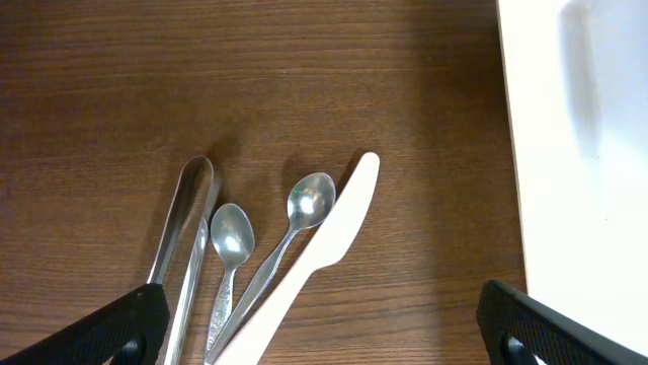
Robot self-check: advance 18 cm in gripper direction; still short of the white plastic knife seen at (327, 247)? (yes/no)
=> No
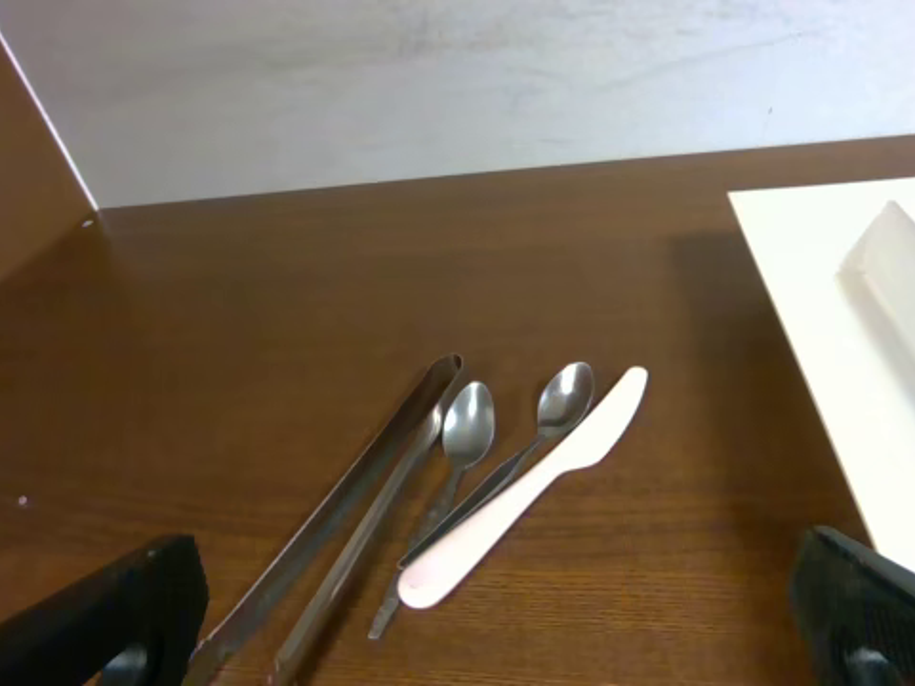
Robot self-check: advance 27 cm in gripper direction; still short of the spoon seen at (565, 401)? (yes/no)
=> No
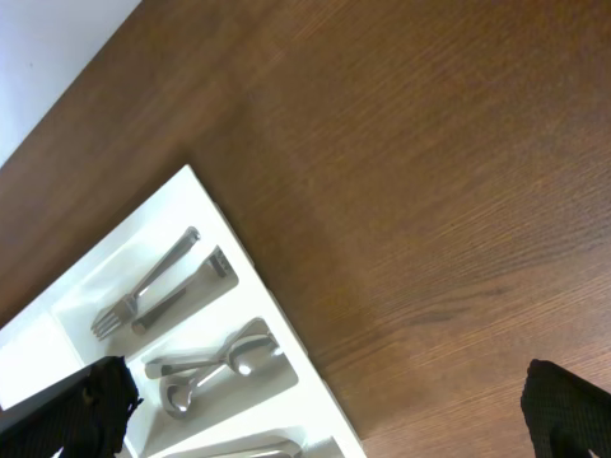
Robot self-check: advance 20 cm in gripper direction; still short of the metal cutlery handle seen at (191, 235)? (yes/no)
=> Yes
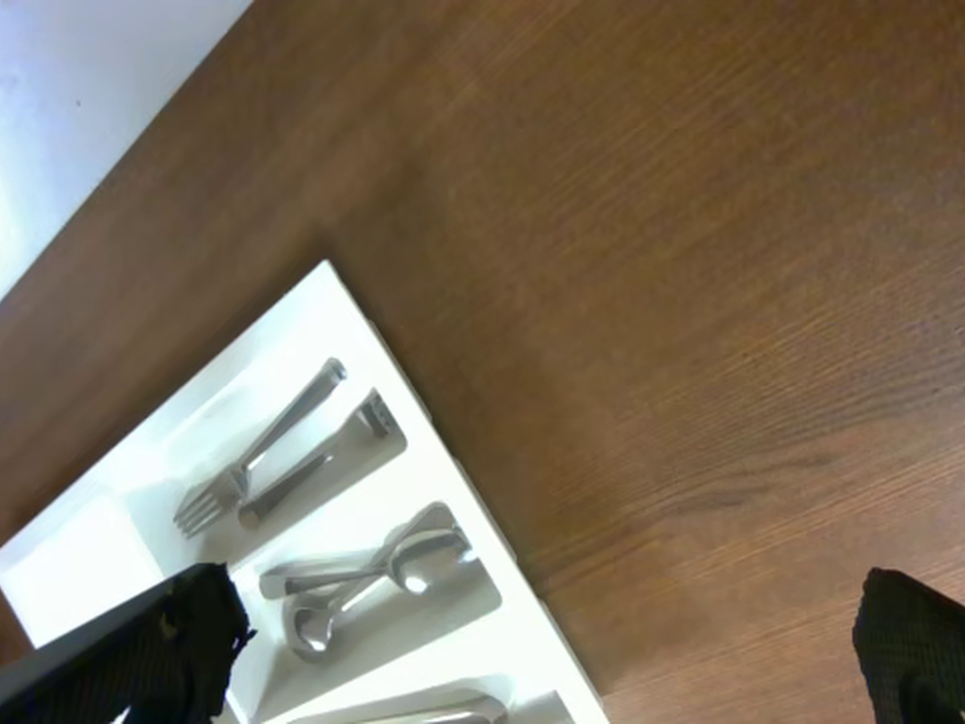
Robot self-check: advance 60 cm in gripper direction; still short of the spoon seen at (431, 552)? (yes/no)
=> No
